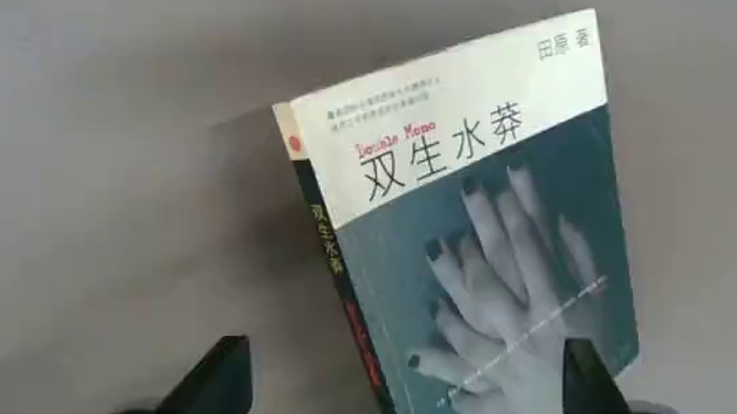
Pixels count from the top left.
1. how far forward must the claw go to be level with the book at <477, 236>
A rough figure will do. Don't use digits.
nine centimetres
2. Say whether the book at <477, 236> is left of the gripper.
no
